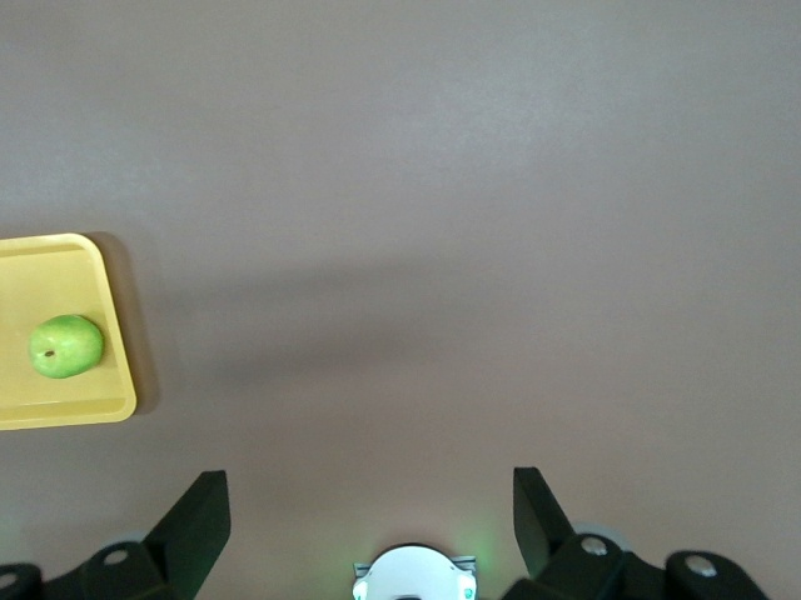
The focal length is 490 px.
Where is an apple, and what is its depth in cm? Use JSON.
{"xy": [64, 345], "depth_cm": 60.6}
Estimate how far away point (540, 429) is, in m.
0.671
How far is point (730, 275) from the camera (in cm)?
60.6
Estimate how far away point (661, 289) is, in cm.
61.5
